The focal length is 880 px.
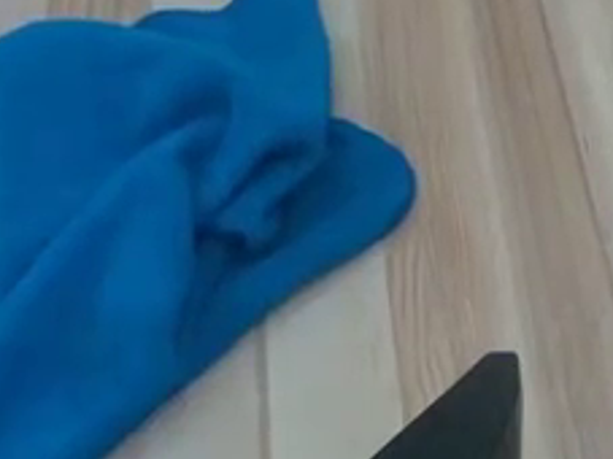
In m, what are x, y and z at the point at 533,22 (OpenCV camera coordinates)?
(0.094, -0.086, 0.355)

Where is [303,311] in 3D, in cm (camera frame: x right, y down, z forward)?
(0.1, 2.9, 31.8)

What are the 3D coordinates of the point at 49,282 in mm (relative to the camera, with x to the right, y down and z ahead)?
(-81, 17, 315)

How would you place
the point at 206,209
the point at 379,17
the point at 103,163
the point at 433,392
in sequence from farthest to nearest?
the point at 379,17, the point at 103,163, the point at 206,209, the point at 433,392

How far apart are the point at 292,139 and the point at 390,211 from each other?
4.3 centimetres

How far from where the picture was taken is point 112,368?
30.7 cm

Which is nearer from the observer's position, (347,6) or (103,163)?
(103,163)

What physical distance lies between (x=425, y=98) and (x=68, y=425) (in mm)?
172

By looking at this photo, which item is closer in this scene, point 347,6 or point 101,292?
point 101,292

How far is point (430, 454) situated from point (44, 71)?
31.6 centimetres

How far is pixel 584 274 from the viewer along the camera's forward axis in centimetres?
29.8

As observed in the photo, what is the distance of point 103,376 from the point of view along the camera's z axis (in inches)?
12.06

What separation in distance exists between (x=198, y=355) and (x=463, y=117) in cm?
13.2

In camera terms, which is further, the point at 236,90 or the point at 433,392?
the point at 236,90

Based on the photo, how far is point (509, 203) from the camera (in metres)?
0.318

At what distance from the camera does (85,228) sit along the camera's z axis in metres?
0.321

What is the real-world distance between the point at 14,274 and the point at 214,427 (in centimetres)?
8.8

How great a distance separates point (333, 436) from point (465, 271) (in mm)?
73

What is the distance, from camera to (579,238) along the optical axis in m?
0.305

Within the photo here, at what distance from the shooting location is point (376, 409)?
295 mm

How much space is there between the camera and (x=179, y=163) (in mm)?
323

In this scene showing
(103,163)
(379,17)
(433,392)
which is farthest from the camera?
(379,17)

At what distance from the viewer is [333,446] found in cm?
29.3
